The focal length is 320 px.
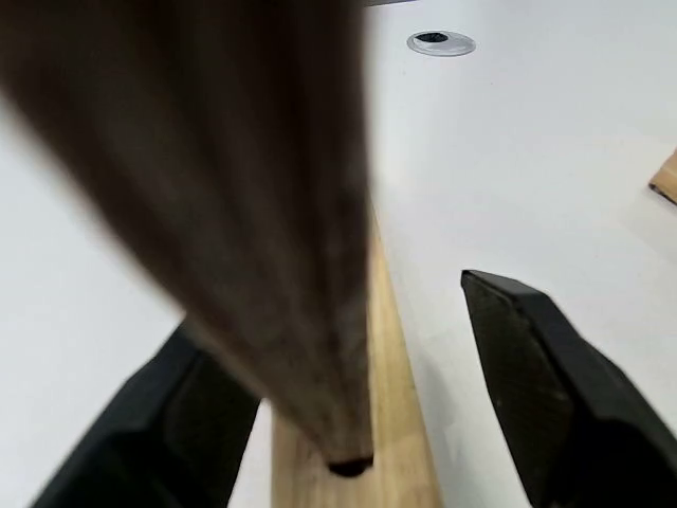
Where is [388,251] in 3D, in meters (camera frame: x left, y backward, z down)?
(-0.018, -0.156, -0.010)

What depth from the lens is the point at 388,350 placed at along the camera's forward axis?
10.9 cm

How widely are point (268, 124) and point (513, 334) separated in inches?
2.44

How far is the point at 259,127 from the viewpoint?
0.112 ft

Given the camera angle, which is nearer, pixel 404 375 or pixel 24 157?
pixel 404 375

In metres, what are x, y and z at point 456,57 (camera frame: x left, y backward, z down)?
(-0.100, -0.311, -0.206)

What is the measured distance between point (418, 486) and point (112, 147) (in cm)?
9.9

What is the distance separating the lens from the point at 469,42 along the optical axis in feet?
1.089

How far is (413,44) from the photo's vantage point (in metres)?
0.328

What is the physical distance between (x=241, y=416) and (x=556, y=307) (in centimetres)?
7.3

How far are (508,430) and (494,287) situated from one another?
33mm

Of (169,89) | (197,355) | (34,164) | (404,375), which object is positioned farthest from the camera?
(34,164)

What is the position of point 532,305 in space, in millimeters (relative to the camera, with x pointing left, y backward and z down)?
(-38, -67, 7)

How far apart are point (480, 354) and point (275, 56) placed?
8.5 centimetres

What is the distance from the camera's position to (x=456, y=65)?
0.302 meters

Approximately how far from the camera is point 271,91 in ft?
0.107

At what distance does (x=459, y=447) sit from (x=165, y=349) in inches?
3.57

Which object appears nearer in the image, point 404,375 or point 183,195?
point 183,195

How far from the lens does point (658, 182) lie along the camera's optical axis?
7.41 inches

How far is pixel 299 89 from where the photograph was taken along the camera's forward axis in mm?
35

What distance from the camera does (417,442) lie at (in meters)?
0.094

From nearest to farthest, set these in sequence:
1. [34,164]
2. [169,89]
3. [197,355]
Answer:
[169,89] → [197,355] → [34,164]

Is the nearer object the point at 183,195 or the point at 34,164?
the point at 183,195
